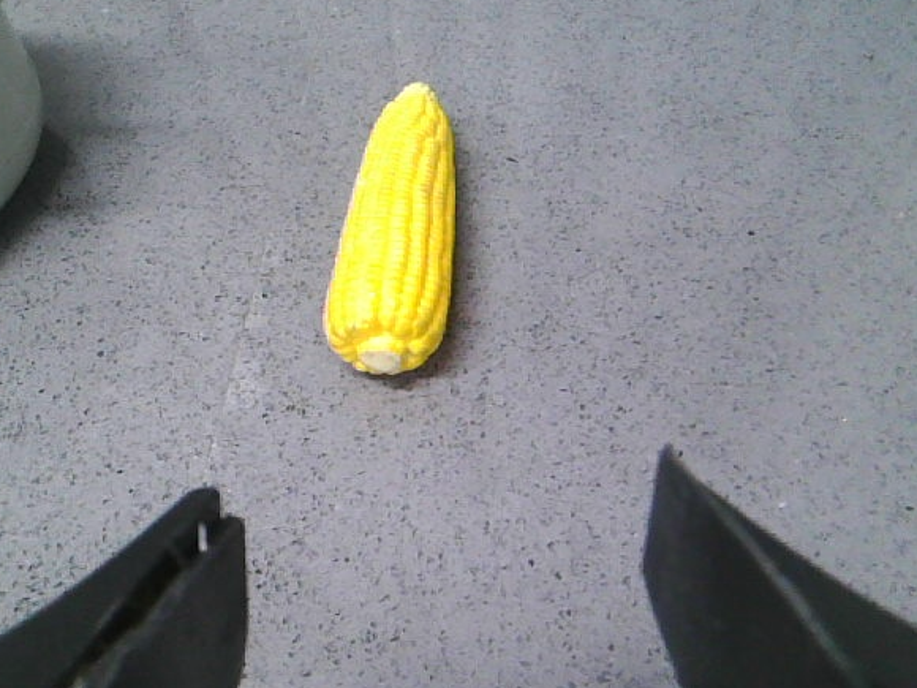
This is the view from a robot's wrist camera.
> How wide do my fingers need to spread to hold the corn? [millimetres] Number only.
47
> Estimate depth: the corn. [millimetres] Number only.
309
